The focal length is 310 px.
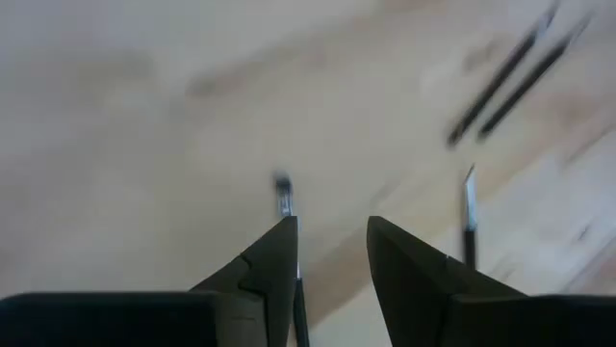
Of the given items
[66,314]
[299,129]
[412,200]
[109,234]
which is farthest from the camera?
[412,200]

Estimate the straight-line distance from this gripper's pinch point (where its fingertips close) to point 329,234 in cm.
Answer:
5.1

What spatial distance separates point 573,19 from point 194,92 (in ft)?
0.889

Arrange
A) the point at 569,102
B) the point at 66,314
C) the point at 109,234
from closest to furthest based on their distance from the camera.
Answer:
the point at 66,314 → the point at 109,234 → the point at 569,102

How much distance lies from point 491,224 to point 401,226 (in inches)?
2.76

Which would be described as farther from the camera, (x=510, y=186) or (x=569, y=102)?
(x=569, y=102)

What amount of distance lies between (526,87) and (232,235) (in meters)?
0.215

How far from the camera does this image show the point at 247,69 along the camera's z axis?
0.144 m

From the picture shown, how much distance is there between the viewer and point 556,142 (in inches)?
8.75

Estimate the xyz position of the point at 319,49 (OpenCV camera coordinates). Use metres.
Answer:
(0.005, -0.064, 0.157)

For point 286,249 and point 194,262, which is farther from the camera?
point 194,262

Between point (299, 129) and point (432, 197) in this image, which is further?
point (432, 197)

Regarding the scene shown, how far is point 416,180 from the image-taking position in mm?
179

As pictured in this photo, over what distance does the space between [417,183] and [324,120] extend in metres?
0.067

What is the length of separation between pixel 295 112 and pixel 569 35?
0.221 m

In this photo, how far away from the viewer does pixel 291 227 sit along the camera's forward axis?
0.094 m

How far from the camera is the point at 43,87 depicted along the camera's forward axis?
11.7cm

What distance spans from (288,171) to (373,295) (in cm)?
8.3

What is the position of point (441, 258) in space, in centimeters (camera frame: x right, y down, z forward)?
(3.1, 2.0, 7.4)

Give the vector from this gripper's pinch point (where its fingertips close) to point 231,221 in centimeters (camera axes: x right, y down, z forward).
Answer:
(-4.6, 0.1, 3.3)

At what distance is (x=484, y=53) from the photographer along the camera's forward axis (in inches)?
7.73

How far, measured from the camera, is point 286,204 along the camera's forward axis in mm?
152

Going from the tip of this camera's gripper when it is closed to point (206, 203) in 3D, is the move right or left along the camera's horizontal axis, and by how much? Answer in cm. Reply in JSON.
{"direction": "left", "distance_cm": 5.6}

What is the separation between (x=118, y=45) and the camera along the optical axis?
125 mm

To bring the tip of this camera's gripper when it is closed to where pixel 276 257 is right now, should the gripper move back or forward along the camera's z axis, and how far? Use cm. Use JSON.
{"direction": "back", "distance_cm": 3.7}

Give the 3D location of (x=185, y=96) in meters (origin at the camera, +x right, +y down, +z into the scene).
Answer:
(-0.054, -0.035, 0.135)

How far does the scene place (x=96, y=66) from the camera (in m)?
0.123
